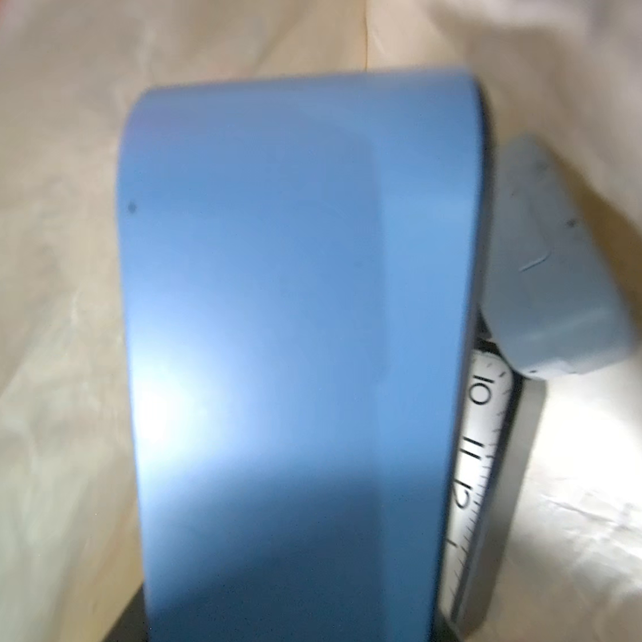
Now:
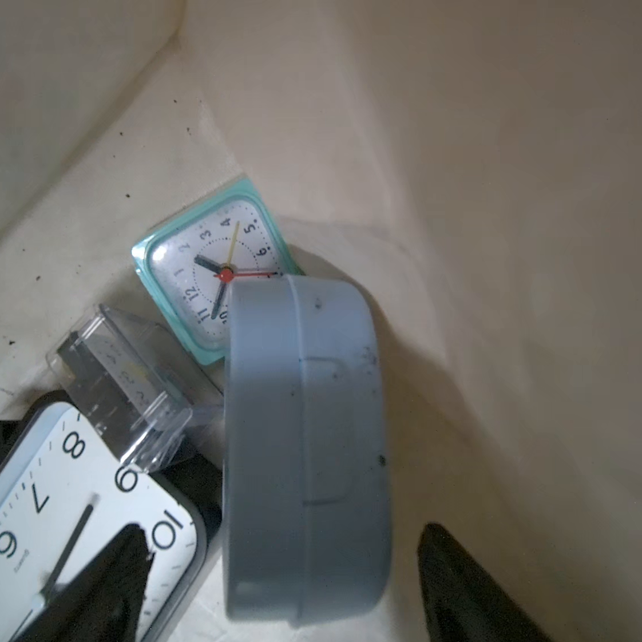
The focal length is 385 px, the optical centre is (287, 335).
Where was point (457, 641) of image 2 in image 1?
on the gripper
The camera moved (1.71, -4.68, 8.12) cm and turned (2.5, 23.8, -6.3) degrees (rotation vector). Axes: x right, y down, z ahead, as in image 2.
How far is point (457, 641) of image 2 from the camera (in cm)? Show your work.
Match in image 1: it moves with the camera, so can't triangulate
Depth by eye: about 8.0 cm
